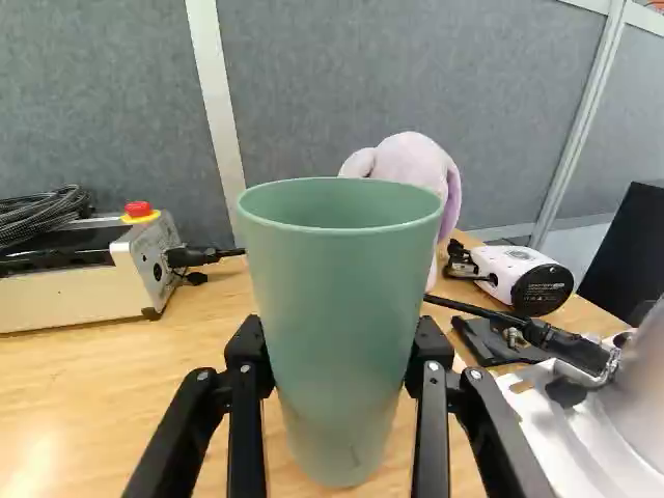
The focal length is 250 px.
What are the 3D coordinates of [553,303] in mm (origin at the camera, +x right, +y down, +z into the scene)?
(269, 56, 309)

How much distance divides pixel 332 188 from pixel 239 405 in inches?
4.27

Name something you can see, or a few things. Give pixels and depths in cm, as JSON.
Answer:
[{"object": "table", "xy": [78, 399], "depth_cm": 22.4}]

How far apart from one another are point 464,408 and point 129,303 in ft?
1.199

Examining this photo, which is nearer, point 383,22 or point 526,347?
point 526,347

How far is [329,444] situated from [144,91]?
0.533m

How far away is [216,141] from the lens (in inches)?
17.14

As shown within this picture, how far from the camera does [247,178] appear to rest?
478 mm

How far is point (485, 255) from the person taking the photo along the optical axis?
14.19 inches

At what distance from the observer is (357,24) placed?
41.0cm

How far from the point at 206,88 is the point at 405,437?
0.541 m

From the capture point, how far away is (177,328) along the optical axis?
0.309 meters

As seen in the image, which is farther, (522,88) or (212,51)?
(522,88)

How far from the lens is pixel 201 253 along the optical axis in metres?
0.359

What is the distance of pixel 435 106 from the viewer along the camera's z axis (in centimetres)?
50.6

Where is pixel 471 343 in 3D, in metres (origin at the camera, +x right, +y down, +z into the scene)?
(0.145, 0.094, 0.273)

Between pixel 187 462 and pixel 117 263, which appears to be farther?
pixel 117 263

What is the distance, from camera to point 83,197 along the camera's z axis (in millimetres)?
371
